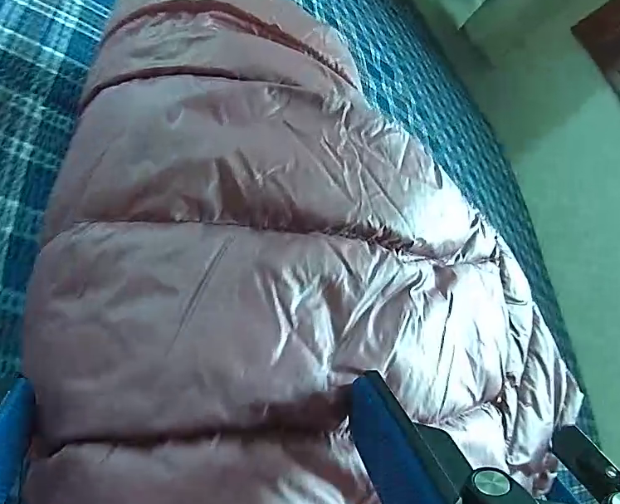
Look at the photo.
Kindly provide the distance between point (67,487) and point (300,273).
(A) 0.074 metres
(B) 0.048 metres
A

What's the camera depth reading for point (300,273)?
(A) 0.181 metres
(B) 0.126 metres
B

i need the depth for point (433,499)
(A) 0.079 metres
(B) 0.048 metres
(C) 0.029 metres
A

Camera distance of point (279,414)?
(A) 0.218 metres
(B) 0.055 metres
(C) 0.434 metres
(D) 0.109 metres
D

